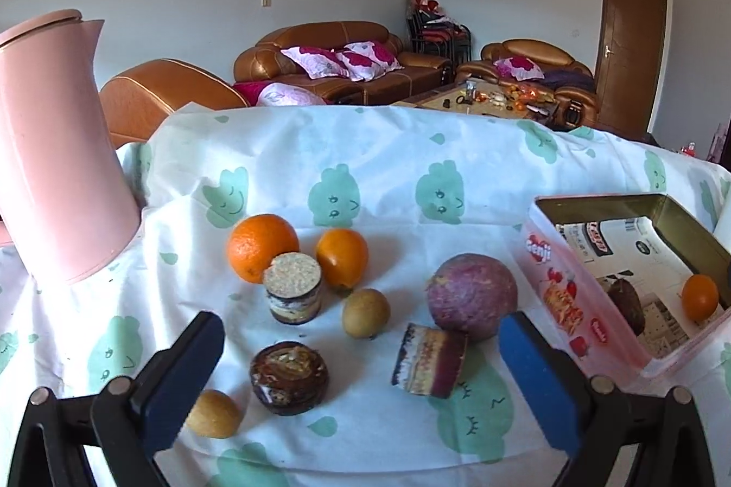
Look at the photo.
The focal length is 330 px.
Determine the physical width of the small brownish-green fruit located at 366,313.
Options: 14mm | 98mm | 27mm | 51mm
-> 27mm
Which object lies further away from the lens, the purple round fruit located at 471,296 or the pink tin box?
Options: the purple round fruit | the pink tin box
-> the pink tin box
